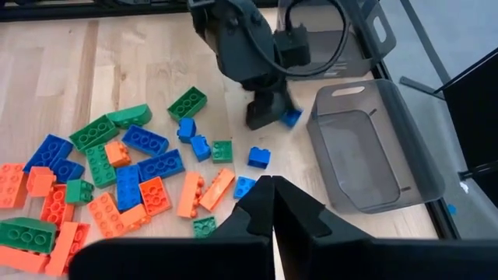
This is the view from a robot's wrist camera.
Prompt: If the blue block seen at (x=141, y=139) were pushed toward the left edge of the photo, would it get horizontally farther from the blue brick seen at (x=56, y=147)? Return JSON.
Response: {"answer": "no"}

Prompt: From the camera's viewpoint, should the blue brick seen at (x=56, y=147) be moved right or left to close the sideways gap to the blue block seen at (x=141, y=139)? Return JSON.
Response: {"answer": "right"}

